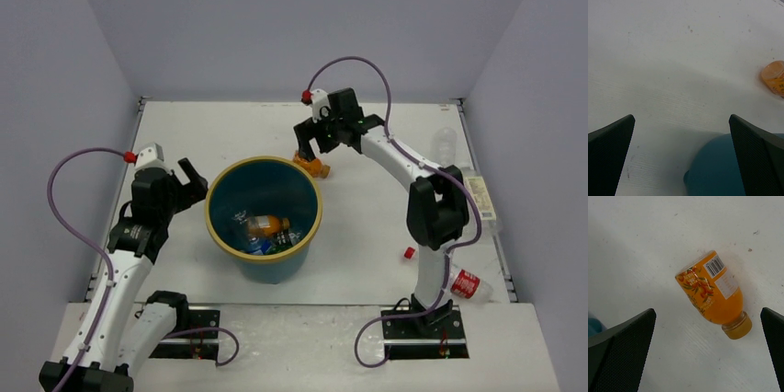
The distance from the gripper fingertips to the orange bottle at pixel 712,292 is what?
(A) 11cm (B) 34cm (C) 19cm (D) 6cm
D
